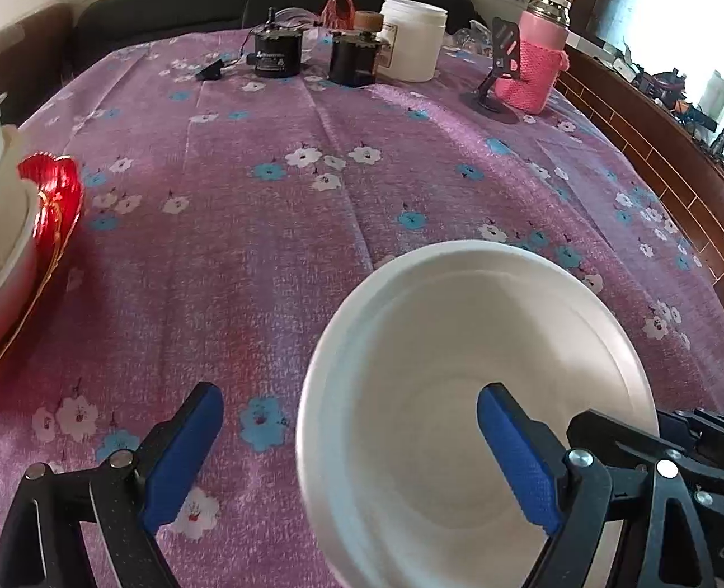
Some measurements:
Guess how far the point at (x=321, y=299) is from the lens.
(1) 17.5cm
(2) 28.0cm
1

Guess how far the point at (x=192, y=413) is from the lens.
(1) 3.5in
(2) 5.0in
1

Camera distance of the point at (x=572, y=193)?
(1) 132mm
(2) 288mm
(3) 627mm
2

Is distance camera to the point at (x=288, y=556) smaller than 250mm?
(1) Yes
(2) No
1

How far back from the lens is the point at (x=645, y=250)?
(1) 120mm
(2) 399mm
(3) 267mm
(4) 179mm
3

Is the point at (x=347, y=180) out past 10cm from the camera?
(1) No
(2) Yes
2

